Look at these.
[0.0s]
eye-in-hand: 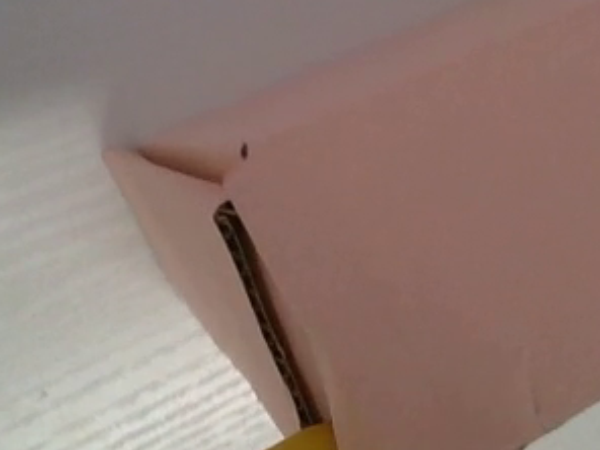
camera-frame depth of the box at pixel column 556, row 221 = 87 millimetres
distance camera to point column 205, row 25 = 178 millimetres
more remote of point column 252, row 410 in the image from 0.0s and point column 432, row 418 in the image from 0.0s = Point column 252, row 410 in the image from 0.0s
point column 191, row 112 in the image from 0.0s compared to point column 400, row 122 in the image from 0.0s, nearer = Point column 400, row 122 in the image from 0.0s
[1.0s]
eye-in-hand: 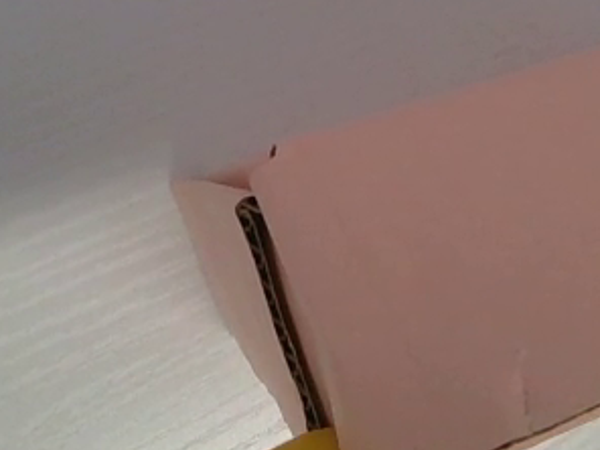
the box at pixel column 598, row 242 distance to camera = 90 millimetres
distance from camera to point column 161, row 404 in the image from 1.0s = 188 millimetres
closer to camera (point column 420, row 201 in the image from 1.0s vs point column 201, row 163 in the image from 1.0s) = Point column 420, row 201 in the image from 1.0s
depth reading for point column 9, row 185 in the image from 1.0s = 176 millimetres
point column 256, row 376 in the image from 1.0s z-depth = 191 millimetres
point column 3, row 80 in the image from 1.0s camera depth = 173 millimetres
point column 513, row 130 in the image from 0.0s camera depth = 89 millimetres
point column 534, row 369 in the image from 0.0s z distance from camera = 82 millimetres
